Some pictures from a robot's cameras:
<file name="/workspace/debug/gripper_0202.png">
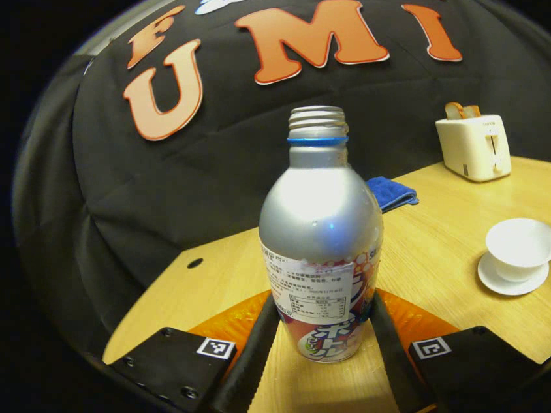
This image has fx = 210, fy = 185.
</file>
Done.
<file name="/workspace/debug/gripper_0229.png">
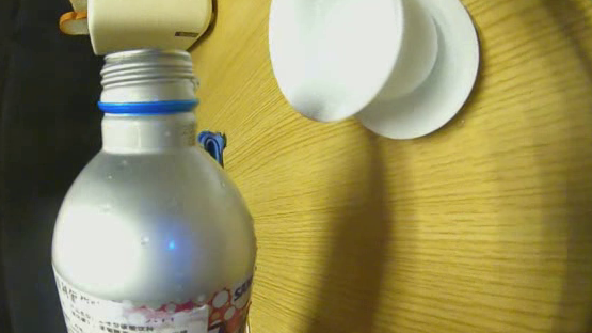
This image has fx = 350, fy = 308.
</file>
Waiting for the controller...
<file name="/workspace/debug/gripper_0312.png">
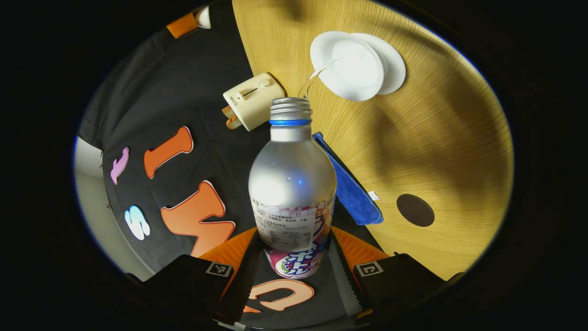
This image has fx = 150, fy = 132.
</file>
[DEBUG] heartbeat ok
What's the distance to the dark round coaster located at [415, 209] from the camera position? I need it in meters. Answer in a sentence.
From the lens, the dark round coaster located at [415, 209] is about 0.193 m away.
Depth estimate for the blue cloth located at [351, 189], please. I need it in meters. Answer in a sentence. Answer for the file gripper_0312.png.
By my estimate, the blue cloth located at [351, 189] is 0.369 m from the camera.
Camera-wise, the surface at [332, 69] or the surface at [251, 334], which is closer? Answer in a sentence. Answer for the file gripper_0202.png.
Comparing the surface at [332, 69] and the surface at [251, 334], the smaller distance from the camera belongs to the surface at [251, 334].
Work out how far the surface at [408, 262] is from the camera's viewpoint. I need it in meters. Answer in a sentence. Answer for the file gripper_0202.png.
The camera is separated from the surface at [408, 262] by 0.216 m.
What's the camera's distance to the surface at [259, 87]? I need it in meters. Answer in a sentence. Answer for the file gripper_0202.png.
The estimated depth of the surface at [259, 87] from the camera is 0.419 m.
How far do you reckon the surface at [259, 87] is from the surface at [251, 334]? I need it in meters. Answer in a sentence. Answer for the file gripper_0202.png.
The Euclidean distance from the surface at [259, 87] to the surface at [251, 334] measures 0.510 m.
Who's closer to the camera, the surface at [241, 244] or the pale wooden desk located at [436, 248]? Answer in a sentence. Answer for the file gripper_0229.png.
Of the two, the surface at [241, 244] and the pale wooden desk located at [436, 248], the one nearest the camera is the surface at [241, 244].
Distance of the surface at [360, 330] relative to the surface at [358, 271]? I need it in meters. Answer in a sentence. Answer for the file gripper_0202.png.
As the crow flies, the surface at [358, 271] to the surface at [360, 330] is 0.069 m.
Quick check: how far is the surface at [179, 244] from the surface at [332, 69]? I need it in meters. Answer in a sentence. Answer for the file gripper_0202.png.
A straight line from the surface at [179, 244] to the surface at [332, 69] would be 0.724 m long.
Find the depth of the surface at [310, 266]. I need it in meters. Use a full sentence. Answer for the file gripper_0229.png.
The distance from the camera to the surface at [310, 266] comes out to 0.238 m.
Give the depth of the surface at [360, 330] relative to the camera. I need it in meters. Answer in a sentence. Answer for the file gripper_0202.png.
Seen from the camera, the surface at [360, 330] lies at a depth of 0.106 m.
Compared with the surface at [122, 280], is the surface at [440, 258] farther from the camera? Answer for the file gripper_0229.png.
Yes
